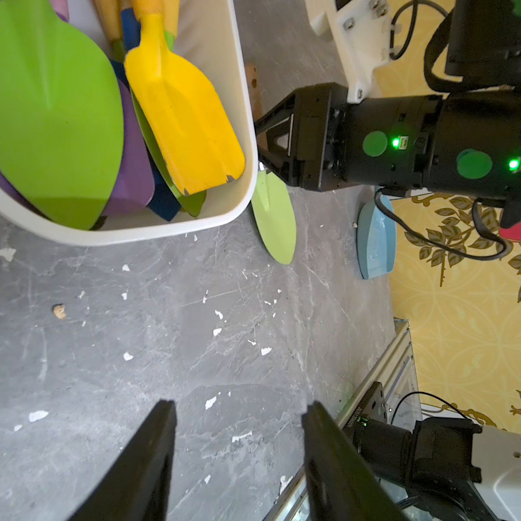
Prompt: Tell me whether the jaws would still fall short of the white storage box seen at x=207, y=46 once pushed 9 centimetres along their axis.
Response: yes

Prompt: For the white storage box seen at x=207, y=46, give the up-or-down offset from the gripper's boresight in the wrist image. Round it. Write numbers in words.
Response: twelve centimetres up

Prompt: What lateral offset do the fingertips have to make up to be aligned with the white storage box seen at x=207, y=46? Round it. Write numbers in words.
Response: two centimetres left

